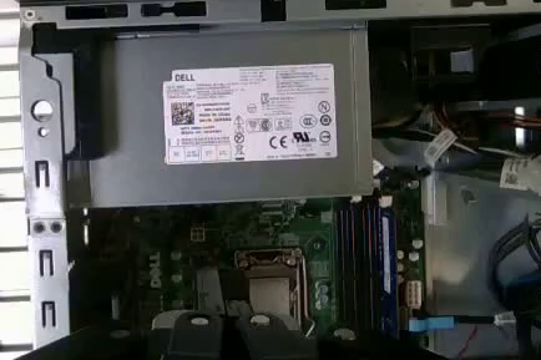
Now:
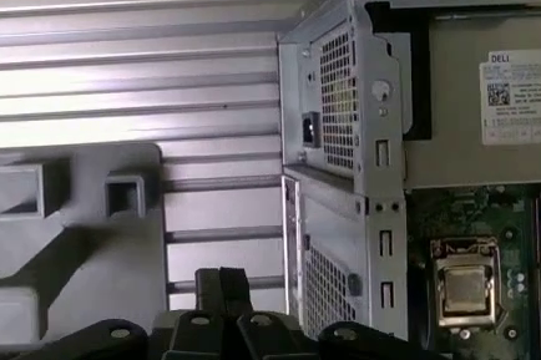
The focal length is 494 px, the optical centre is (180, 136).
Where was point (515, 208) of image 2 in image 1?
[323, 219]
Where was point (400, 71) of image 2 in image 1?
[61, 92]
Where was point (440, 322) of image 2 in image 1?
hidden
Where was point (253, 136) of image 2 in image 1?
hidden
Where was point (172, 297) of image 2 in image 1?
out of view
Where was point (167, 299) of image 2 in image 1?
out of view
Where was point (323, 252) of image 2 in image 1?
hidden
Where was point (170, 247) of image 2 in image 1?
out of view
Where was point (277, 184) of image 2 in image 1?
hidden
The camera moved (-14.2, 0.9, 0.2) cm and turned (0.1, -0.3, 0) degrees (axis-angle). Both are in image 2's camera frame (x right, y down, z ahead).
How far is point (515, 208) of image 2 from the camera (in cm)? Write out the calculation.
Match in image 1: (323, 219)
Lens distortion: small
Without the rotation = (323, 219) rotated by (-0.1, 0.3, 0) degrees = (326, 220)
Shift in x = 326 - 515 = -189 px
Pixels from centre = 326 - 180 = 146 px
Depth = (focal length × move right - pixels from centre × move ahead) / shift = (494 × (-14.2) - 146 × 0.2) / (-189) = (-7014.8 - 29.2) / (-189) = -7044 / (-189) = 37.3 cm
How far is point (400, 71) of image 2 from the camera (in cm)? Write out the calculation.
Match in image 1: (61, 92)
Lens distortion: small
Without the rotation = (61, 92) rotated by (-0.1, 0.3, 0) degrees = (64, 93)
Shift in x = 64 - 400 = -336 px
Pixels from centre = 64 - 180 = -116 px
Depth = (focal length × move right - pixels from centre × move ahead) / shift = (494 × (-14.2) - (-116) × 0.2) / (-336) = (-7014.8 - (-23.2)) / (-336) = -6991.6 / (-336) = 20.8 cm
